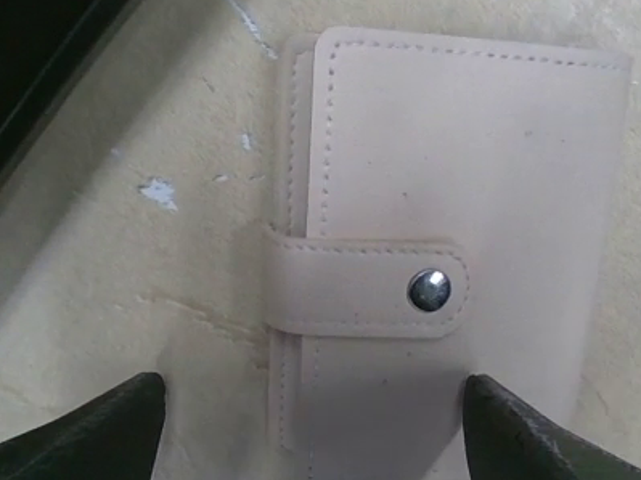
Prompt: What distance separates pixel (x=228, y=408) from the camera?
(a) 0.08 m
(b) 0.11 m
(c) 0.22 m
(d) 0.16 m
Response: (d) 0.16 m

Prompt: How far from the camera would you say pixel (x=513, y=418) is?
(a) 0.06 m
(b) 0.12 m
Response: (b) 0.12 m

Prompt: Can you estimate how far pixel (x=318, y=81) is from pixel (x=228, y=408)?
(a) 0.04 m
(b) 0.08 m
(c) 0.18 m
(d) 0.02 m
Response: (b) 0.08 m

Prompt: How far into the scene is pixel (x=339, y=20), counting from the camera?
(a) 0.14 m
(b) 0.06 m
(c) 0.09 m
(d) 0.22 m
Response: (a) 0.14 m

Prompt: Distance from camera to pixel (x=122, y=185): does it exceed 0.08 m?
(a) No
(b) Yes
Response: (b) Yes

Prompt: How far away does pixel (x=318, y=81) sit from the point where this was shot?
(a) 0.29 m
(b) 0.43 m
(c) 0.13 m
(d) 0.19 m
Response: (c) 0.13 m

